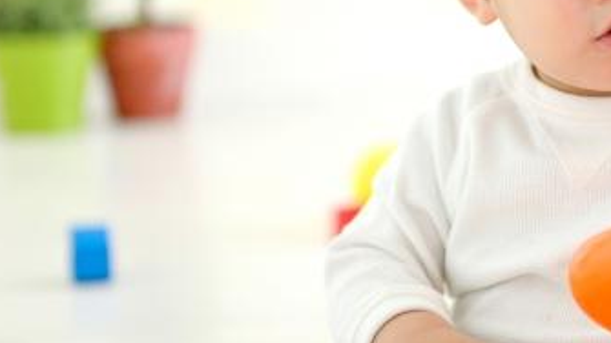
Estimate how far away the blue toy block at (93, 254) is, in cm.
210.5
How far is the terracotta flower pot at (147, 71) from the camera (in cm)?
389.1
